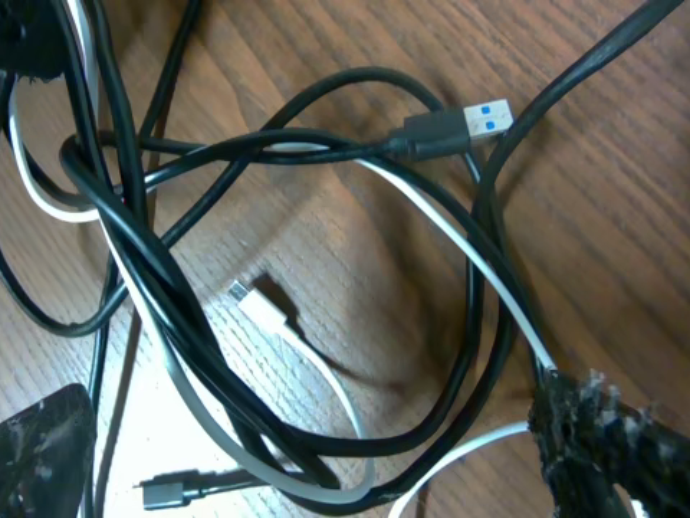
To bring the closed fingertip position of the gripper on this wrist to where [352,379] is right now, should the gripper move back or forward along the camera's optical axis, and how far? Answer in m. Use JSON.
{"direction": "forward", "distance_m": 0.076}

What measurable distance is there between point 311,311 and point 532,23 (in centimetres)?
13.0

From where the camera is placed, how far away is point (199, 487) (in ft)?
0.573

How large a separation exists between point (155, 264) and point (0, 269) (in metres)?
0.130

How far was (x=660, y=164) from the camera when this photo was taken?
16.2cm

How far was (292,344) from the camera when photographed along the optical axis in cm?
17.3

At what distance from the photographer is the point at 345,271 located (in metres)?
0.174

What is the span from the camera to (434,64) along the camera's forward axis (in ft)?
0.575

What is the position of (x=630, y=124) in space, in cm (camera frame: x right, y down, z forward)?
(9.5, -4.5, 16.5)

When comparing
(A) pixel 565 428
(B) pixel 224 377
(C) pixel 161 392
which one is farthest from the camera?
(C) pixel 161 392

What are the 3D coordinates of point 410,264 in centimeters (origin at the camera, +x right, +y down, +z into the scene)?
(2.3, 0.2, 17.1)

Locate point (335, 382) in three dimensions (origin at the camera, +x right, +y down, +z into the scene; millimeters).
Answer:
(-4, 45, 170)

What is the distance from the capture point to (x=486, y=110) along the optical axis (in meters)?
0.151

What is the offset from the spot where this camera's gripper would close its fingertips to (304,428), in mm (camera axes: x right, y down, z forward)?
(-6, 28, 77)

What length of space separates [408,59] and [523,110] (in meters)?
0.045

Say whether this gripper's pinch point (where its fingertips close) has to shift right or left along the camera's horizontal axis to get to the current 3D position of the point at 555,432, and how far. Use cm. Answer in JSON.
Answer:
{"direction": "right", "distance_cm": 4.7}

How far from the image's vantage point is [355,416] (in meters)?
0.168

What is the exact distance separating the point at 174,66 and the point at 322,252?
10.1 centimetres

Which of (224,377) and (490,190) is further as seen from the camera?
(490,190)

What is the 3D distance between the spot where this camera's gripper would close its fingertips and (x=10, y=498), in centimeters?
5.0

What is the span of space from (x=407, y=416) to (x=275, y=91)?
13.3 centimetres

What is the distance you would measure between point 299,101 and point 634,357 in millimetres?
145

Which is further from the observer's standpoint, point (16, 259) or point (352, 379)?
point (16, 259)

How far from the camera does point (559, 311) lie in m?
0.163

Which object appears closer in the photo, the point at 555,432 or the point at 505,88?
the point at 555,432

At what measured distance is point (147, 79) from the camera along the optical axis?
0.630ft

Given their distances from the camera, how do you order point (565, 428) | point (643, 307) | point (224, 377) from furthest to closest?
point (643, 307) → point (224, 377) → point (565, 428)
